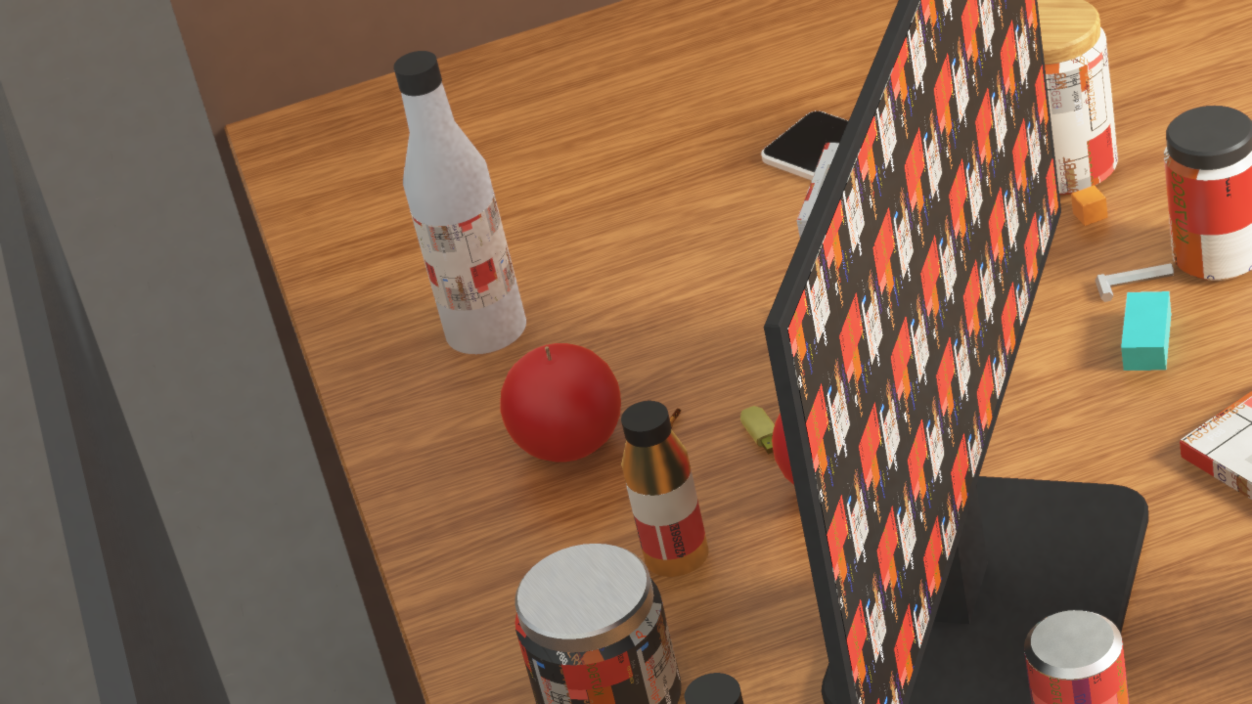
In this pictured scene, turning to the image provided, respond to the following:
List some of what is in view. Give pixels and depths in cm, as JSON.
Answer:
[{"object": "jar", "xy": [595, 630], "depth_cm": 175.3}]

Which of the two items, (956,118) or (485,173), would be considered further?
(485,173)

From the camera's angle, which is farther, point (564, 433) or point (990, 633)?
point (564, 433)

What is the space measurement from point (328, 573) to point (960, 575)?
1.47 metres

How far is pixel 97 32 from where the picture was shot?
164.30 inches

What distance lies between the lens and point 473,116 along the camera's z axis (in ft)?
7.86

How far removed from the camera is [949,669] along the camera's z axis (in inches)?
70.76

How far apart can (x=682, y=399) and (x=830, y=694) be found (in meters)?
0.33

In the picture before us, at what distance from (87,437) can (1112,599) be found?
0.70m

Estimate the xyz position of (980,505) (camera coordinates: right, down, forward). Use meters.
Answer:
(0.227, 0.098, 1.907)

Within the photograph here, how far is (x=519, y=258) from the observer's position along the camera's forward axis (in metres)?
2.23

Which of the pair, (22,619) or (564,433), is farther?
(22,619)

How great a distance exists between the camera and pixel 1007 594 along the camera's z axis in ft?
6.03

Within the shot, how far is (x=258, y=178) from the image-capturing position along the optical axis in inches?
93.77

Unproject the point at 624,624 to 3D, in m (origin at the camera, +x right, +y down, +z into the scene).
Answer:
(-0.001, 0.160, 1.757)

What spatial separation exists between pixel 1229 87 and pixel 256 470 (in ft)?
4.71

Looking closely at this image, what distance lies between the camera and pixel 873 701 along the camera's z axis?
1.58m

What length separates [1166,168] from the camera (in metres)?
2.03
